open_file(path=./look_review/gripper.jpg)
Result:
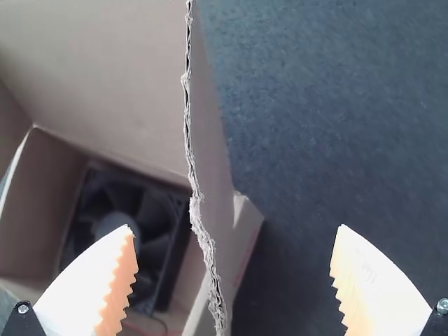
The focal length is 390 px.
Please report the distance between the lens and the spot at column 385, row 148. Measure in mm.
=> 283
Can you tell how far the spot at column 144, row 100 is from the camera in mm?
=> 181
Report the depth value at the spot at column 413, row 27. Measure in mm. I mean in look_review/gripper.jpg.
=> 303
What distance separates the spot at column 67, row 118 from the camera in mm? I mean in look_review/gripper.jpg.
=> 227
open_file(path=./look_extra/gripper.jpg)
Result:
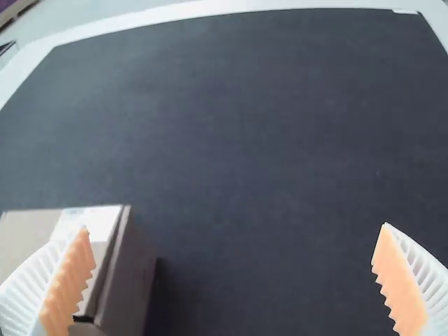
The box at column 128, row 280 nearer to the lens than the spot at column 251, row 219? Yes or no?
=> yes
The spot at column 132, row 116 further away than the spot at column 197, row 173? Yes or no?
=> yes
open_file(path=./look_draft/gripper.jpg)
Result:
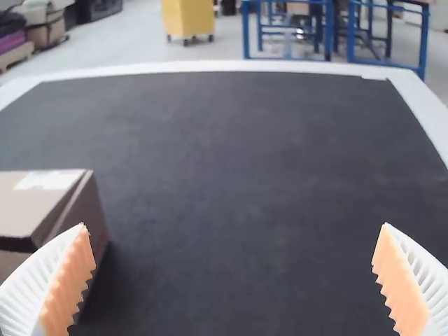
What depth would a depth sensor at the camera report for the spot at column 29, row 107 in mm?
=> 865
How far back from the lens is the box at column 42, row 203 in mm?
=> 293
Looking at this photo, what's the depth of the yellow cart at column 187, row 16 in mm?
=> 3832
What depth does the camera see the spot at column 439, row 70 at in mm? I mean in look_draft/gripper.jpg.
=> 3550
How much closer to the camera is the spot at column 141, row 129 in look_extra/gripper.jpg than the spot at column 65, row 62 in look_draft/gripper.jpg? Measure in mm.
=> 3268
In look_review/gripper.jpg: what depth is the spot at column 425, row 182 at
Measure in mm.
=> 269
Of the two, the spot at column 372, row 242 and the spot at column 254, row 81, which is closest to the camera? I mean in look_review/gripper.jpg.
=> spot at column 372, row 242
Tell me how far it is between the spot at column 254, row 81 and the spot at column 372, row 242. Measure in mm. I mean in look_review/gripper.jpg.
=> 165
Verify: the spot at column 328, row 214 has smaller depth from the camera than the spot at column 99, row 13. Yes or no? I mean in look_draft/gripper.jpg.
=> yes
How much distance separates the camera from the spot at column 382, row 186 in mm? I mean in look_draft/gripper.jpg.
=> 470
